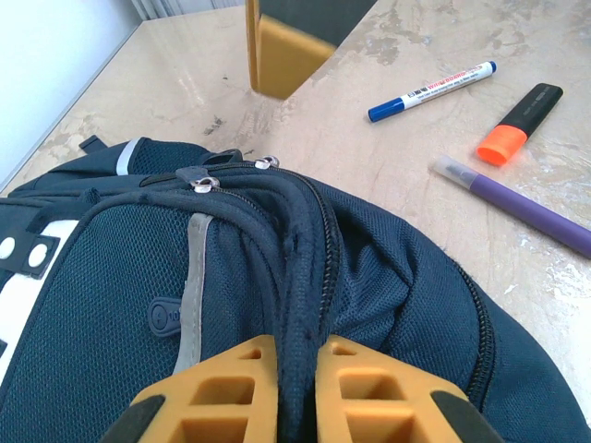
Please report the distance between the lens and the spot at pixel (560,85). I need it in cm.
33.4 cm

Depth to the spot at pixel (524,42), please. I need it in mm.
381 mm

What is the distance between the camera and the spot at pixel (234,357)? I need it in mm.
78 mm

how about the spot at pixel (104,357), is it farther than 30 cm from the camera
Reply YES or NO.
NO

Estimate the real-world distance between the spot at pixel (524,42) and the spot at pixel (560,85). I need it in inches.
3.1 in

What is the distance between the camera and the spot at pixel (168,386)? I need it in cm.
6.7 cm

